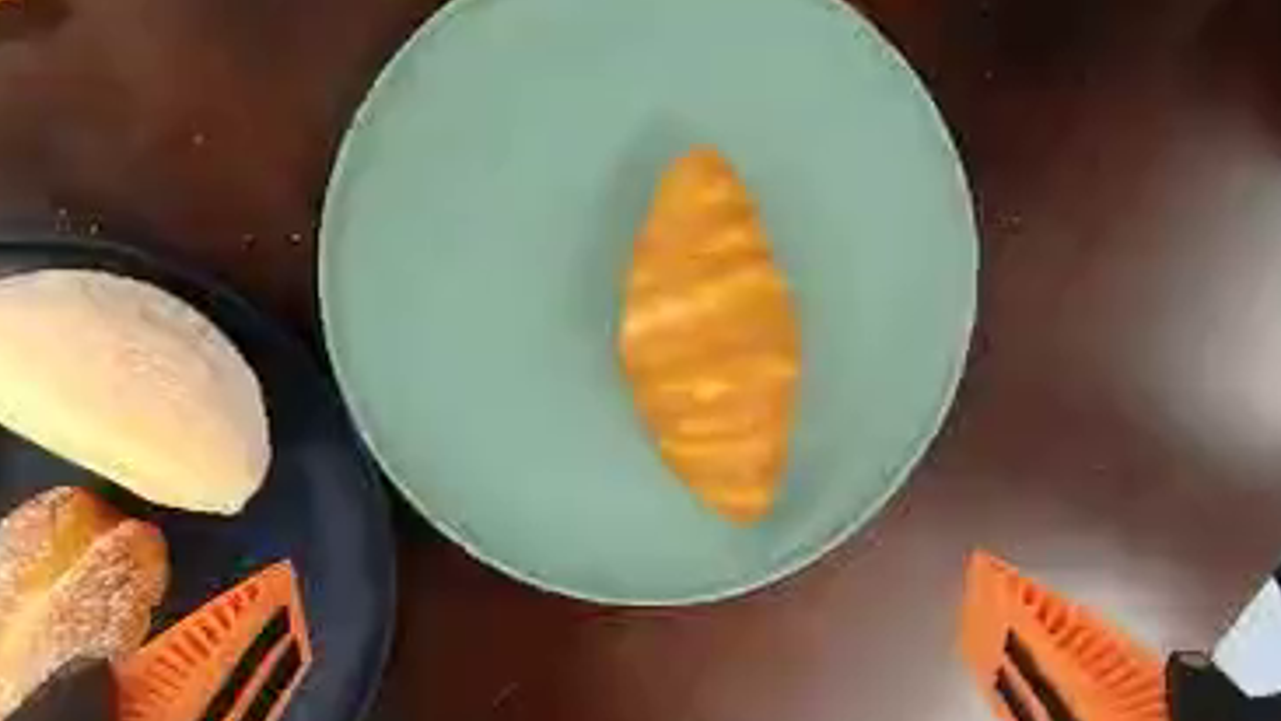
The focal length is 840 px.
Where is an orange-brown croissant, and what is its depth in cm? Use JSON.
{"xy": [705, 334], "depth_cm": 30.8}
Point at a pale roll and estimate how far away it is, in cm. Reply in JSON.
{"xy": [113, 386], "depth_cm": 27.2}
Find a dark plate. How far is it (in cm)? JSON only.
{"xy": [348, 656], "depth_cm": 34.0}
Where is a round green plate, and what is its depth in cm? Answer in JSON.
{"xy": [477, 260], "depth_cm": 32.0}
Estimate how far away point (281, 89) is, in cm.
31.9
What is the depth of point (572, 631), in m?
0.36
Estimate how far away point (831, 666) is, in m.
0.36
